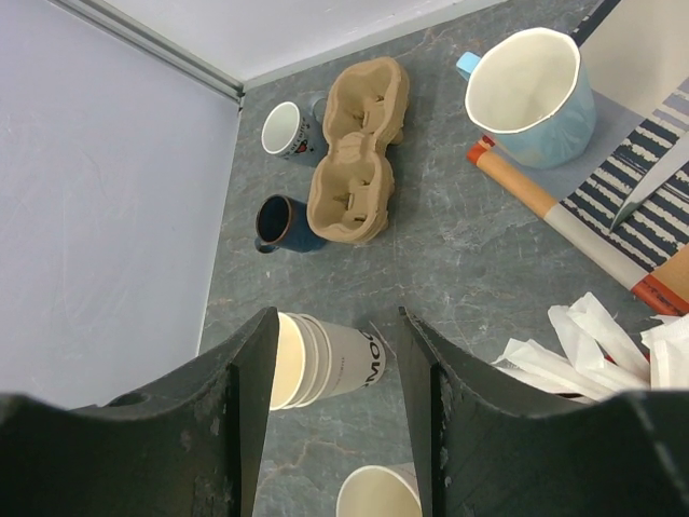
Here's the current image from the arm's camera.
| closer to camera (the spot at pixel (428,116) vs the spot at pixel (441,408)) | The spot at pixel (441,408) |
| distance from camera to the spot at pixel (316,382) | 382 mm |
| farther of the spot at pixel (259,218) and the light blue mug @ (533,95) | The spot at pixel (259,218) |
| viewer distance to the spot at pixel (138,347) | 710 mm |
